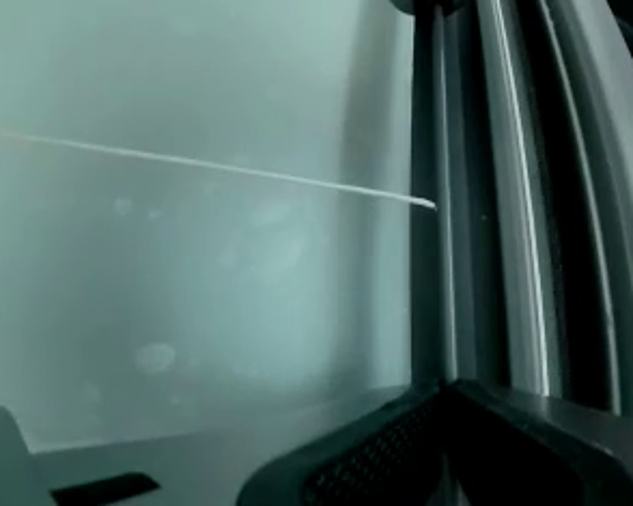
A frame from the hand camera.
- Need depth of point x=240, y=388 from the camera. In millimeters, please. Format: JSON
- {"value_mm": 163}
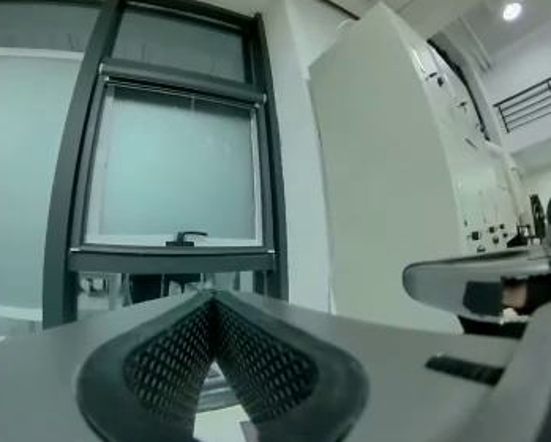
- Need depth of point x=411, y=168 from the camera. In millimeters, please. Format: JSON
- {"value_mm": 621}
